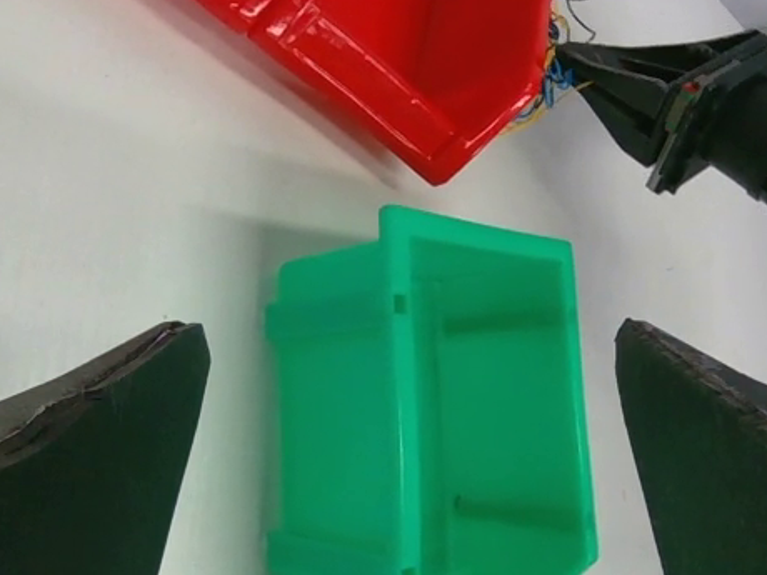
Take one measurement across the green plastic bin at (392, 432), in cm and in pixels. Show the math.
True size ≈ 13.0 cm
Edge pixels: (281, 425), (585, 423)
Size in the image = √((585 − 281)² + (425 − 423)²) = 304 px
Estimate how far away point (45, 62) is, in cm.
24.7
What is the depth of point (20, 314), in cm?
22.9
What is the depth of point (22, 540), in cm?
8.1
